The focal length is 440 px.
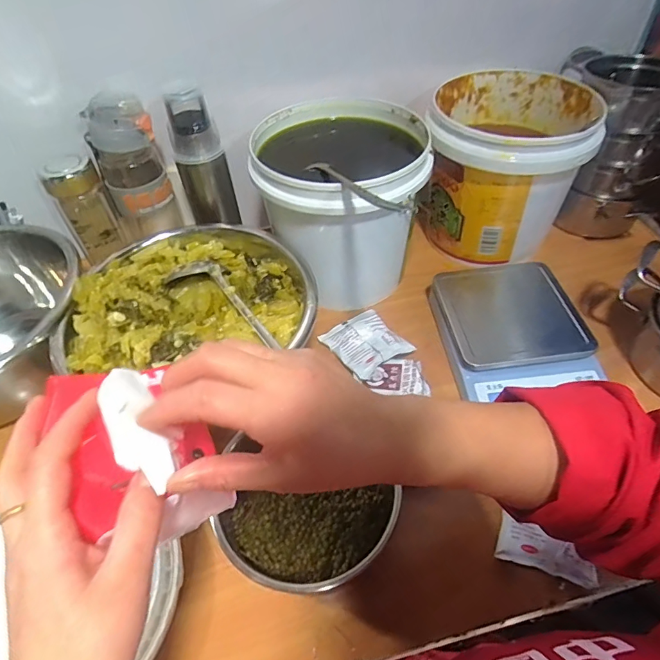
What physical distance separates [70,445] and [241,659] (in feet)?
0.91

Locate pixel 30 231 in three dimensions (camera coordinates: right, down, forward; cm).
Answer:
(-35.8, -11.8, 53.1)

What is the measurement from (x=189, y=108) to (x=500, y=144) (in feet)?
1.17

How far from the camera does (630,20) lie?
0.67m

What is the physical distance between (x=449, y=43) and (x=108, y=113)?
0.52 meters

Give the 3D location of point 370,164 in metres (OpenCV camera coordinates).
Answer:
(0.064, -0.260, 0.691)

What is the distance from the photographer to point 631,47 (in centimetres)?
68.6

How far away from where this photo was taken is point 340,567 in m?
0.37

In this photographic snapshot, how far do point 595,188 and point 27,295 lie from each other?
77.8 cm

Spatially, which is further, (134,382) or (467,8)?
(467,8)

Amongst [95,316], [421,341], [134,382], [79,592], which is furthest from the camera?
[421,341]

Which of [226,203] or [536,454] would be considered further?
[226,203]

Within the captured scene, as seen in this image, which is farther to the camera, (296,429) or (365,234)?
(365,234)

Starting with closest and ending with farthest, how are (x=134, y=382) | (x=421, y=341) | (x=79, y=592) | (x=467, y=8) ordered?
(x=79, y=592) → (x=134, y=382) → (x=421, y=341) → (x=467, y=8)

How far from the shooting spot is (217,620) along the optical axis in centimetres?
38.6

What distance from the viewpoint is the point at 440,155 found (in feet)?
1.87

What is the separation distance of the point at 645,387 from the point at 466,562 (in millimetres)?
301

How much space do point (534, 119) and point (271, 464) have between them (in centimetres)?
66.6

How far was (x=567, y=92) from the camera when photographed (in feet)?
2.00

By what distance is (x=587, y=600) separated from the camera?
0.36 meters

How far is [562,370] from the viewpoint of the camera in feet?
1.57

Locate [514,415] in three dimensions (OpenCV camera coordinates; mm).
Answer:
(113, 52, 269)

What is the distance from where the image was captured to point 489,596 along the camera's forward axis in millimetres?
389
